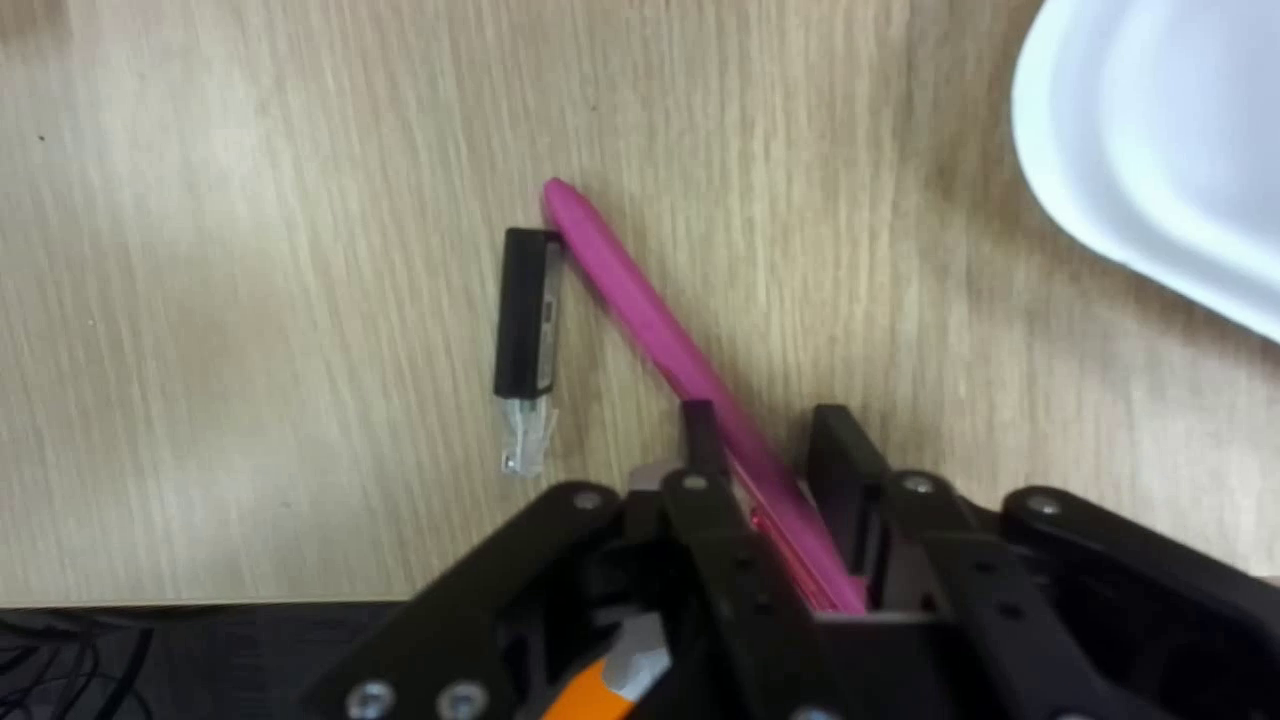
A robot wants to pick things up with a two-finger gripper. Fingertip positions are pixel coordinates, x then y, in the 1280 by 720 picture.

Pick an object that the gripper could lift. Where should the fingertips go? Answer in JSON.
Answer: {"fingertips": [[467, 345], [766, 326]]}

